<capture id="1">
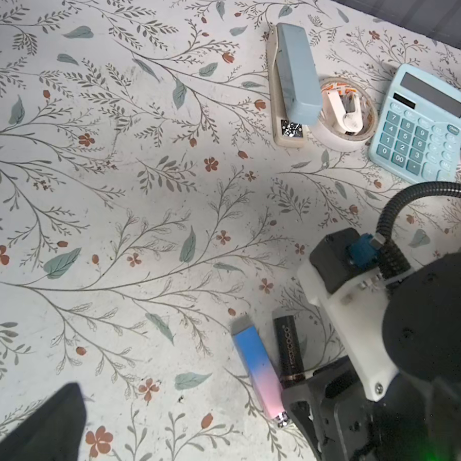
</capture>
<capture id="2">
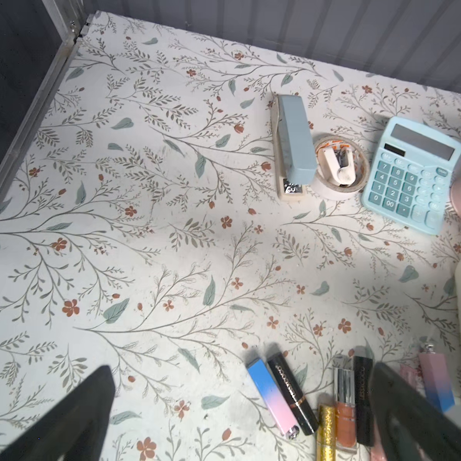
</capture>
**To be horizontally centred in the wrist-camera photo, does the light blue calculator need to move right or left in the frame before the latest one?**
left

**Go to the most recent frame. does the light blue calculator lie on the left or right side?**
right

